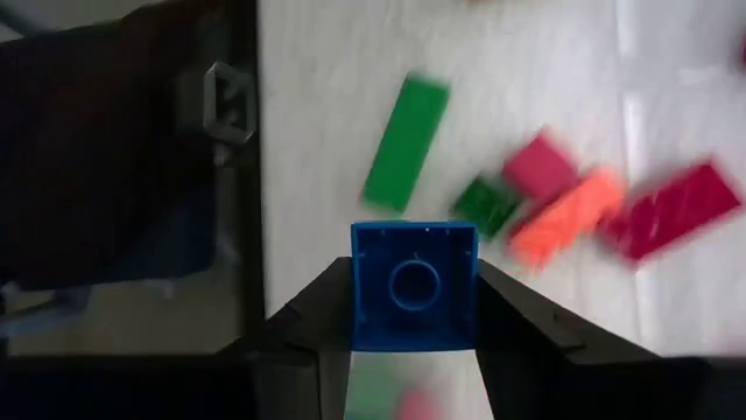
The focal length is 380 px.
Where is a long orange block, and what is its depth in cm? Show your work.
Position in the image: (568, 217)
Endpoints: (518, 258), (619, 180)
Apparent size = √((619 − 518)² + (258 − 180)²) = 128 px
Physical size ≈ 6.5 cm
Depth = focal length × physical size / apparent size = 380 × 6.5 / 128 = 19.3 cm
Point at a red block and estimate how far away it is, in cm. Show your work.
Position in the image: (695, 198)
Endpoints: (656, 190), (681, 237)
Apparent size = √((681 − 656)² + (237 − 190)²) = 53 px
Physical size ≈ 2.8 cm
Depth = focal length × physical size / apparent size = 380 × 2.8 / 53 = 20.1 cm
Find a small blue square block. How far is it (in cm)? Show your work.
Position in the image: (413, 257)
Endpoints: (414, 223), (414, 350)
Apparent size = 350 − 223 = 127 px
Physical size ≈ 3.1 cm
Depth = focal length × physical size / apparent size = 380 × 3.1 / 127 = 9.3 cm
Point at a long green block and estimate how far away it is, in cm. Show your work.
Position in the image: (423, 95)
Endpoints: (380, 206), (430, 81)
Apparent size = √((430 − 380)² + (206 − 81)²) = 135 px
Physical size ≈ 8.6 cm
Depth = focal length × physical size / apparent size = 380 × 8.6 / 135 = 24.2 cm
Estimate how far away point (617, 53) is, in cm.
22.3
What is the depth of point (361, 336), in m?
0.094
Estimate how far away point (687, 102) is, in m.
0.214
